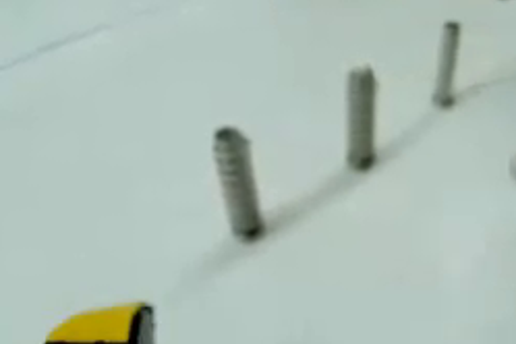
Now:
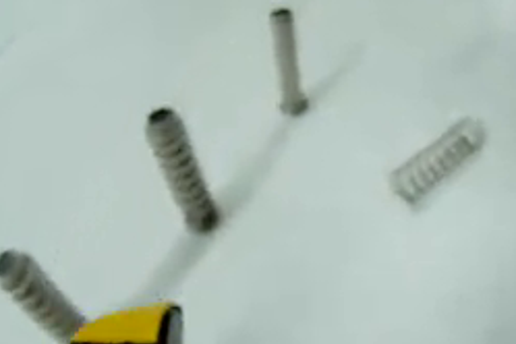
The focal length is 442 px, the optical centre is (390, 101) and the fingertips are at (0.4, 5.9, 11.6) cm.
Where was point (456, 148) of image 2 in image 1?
out of view
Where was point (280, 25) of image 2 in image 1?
[449, 35]
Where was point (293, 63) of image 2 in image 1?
[451, 66]
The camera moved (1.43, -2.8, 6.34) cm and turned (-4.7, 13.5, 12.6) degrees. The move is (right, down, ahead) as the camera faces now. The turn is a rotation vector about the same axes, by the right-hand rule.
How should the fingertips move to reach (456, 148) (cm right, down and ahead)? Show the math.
Same point in image 1: out of view, so can't triangulate
Estimated depth ≈ 20.4 cm
Right of the camera = (x - centre x) · depth / focal length = (456 - 390) · 20.4 / 442 = 3.0 cm
Down from the camera = (y - centre y) · depth / focal length = (148 - 101) · 20.4 / 442 = 2.2 cm
Offset = (right, down, depth) - fingertips = (3.0, 2.2, 20.4) - (0.4, 5.9, 11.6) = (2.6, -3.7, 8.8) cm
Between the fingers? no
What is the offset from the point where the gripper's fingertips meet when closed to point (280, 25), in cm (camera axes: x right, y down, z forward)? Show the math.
Same point in image 1: (449, 35)
Lens distortion: too large to triangulate
Estimated depth ≈ 20.8 cm
Right of the camera ≈ -5.3 cm
Down from the camera ≈ -3.7 cm
Offset = (right, down, depth) - fingertips = (-5.3, -3.7, 20.8) - (0.4, 5.9, 11.6) = (-5.7, -9.6, 9.2) cm
Between the fingers? no
